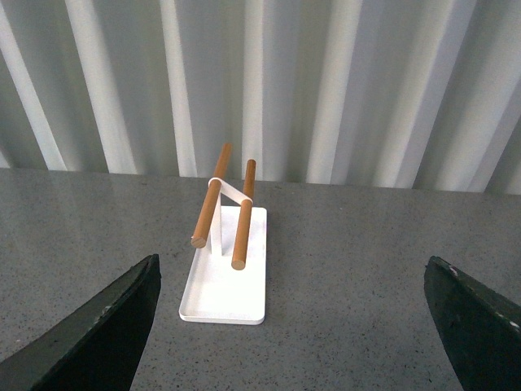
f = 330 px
> Is the white tray @ [221, 293] still farther away than 0.5 metres along the line the tool tip is pointing?
a: No
b: Yes
a
> Should the hand be moved left or right to match up with the white tray @ [221, 293]?
a: left
b: right
a
